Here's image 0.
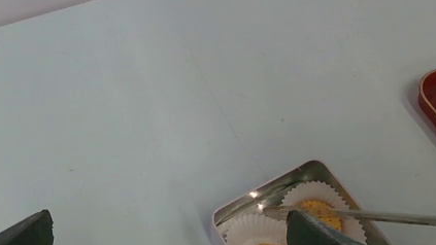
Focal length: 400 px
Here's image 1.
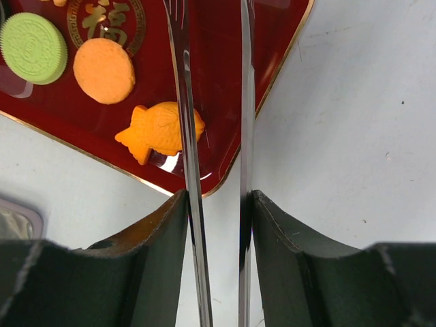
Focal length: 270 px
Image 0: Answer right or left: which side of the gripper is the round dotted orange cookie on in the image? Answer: right
